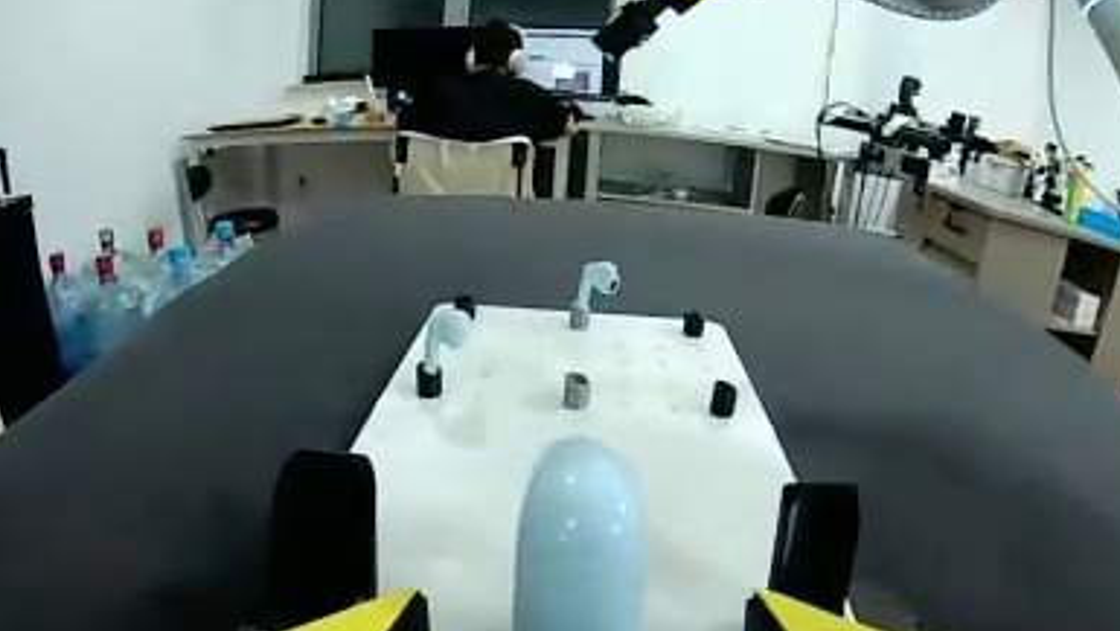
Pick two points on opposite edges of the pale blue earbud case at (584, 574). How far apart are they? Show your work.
Physical size ≈ 2.2 cm
Edge pixels: (513, 572), (643, 577)
Size in pixels = √((643 - 513)² + (577 - 572)²) = 130 px
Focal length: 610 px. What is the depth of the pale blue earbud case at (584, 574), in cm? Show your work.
Depth = focal length · physical size / size in pixels = 610 · 2.2 / 130 = 10.3 cm
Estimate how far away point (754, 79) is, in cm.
255.2
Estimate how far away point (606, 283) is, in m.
0.306
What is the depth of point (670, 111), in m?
2.328
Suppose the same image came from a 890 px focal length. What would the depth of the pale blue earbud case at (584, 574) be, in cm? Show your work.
Depth = focal length · physical size / size in pixels = 890 · 2.2 / 130 = 15.1 cm
